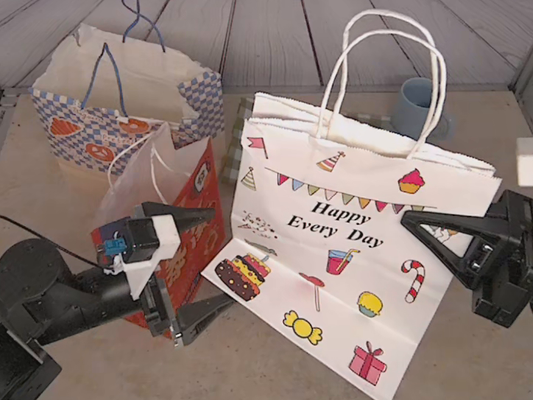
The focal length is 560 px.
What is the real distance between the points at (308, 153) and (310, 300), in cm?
18.2
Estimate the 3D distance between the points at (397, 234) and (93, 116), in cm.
52.7
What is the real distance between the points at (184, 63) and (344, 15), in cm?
39.3
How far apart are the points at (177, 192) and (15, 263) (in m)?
0.28
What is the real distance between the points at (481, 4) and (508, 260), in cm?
80.3
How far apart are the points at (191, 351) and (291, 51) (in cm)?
64.0
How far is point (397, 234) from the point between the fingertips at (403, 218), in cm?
1.6
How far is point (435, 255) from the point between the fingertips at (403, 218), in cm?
4.1
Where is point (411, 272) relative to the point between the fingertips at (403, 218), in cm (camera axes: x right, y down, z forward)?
1.5, 5.2, 2.2
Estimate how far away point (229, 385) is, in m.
0.83
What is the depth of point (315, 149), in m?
0.45
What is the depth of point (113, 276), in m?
0.54
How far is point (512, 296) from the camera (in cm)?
41.7
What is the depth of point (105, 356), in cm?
86.5
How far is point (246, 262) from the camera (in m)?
0.58
